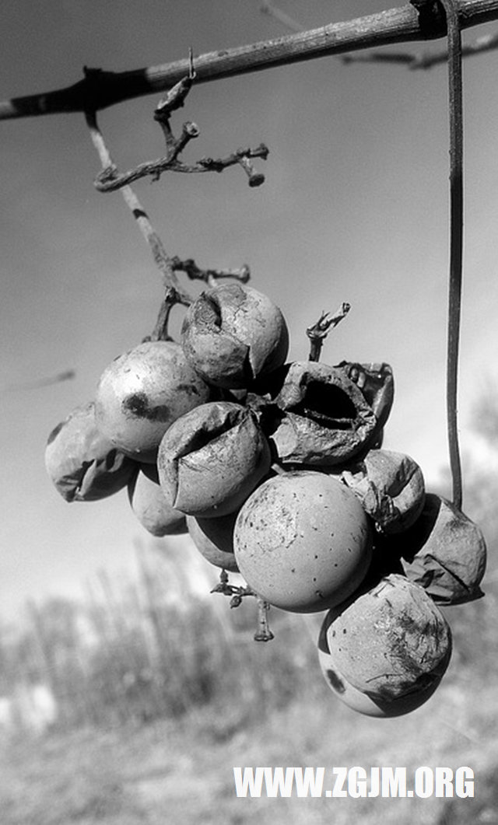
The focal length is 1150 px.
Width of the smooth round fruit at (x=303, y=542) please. 0.017 m
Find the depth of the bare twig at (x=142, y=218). 0.158 m
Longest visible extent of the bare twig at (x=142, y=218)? 0.030 m
